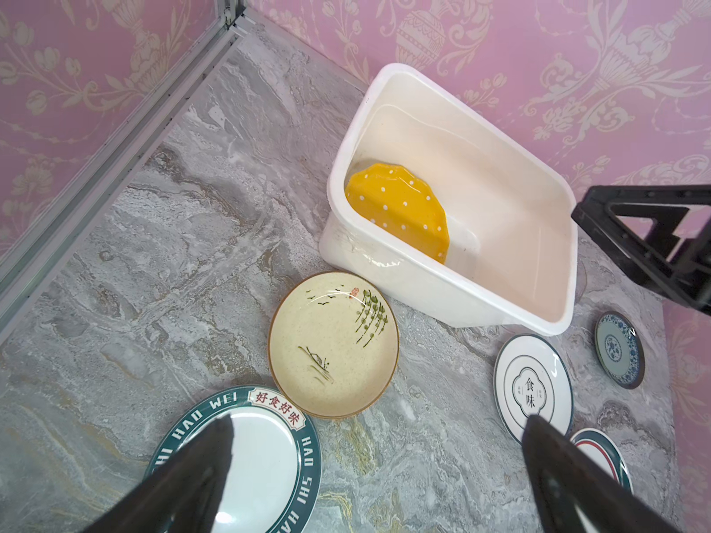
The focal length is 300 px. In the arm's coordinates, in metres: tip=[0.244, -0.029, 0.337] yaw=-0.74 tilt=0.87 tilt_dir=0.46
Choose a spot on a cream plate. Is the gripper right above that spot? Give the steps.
Cream plate: pixel (334, 330)
Spot straight below the gripper: (272, 387)
Error right in the picture ~ 0.079 m
Error up in the picture ~ 0.068 m
Picture right, in the arm's axes = (cos(yaw), sin(yaw)) = (cos(-0.74), sin(-0.74)) = (0.738, -0.674)
Picture up, in the arm's axes = (-sin(yaw), cos(yaw)) = (0.674, 0.738)
Move = error right * picture right + error up * picture up = 0.079 * (0.738, -0.674) + 0.068 * (0.674, 0.738) = (0.104, -0.003) m
Goal = tip + move = (0.244, -0.029) + (0.104, -0.003) = (0.348, -0.032) m
Distance to move = sqrt(0.104**2 + (-0.003)**2) = 0.104 m
Lined up (within 0.02 m)? 0.104 >= 0.02, so no
